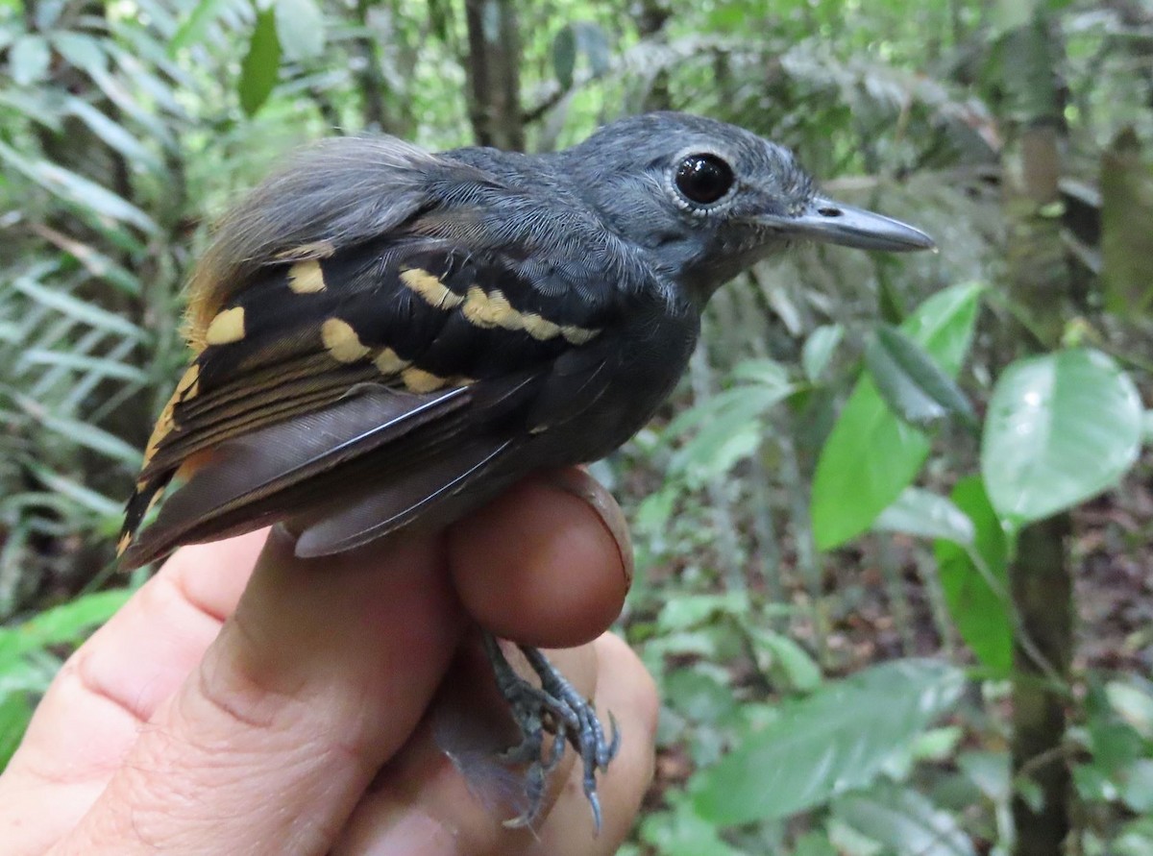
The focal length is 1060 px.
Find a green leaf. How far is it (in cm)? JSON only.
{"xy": [825, 743], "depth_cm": 50.0}
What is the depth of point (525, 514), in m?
0.432
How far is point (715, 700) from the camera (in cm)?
64.7
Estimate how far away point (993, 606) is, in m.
0.519
